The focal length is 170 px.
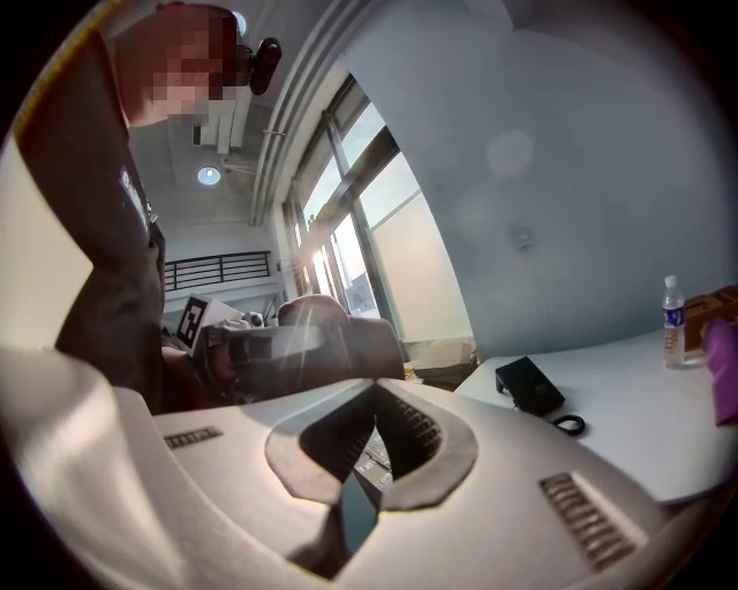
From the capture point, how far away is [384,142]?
1.268 metres

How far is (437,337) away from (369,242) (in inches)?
44.45

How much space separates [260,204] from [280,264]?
5.835 ft

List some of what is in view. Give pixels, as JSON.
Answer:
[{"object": "phone", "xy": [527, 387]}]

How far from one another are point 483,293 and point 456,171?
65.0 cm

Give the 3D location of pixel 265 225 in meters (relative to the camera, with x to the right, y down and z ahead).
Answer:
(-2.941, -1.886, 4.279)

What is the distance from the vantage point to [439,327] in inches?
52.75

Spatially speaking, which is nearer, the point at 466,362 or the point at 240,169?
the point at 466,362

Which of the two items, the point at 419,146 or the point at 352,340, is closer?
the point at 352,340

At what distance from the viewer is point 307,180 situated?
293.5cm

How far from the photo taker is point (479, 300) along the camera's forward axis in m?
0.787

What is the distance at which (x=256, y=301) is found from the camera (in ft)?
13.580

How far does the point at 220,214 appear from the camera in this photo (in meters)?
3.478

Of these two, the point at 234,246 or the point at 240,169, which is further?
the point at 234,246

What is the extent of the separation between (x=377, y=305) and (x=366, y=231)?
80.0 centimetres

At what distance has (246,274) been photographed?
3881 mm

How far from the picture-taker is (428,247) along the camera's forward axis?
51.66 inches

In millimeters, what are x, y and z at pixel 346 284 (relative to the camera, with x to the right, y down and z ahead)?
(-310, -107, 2229)
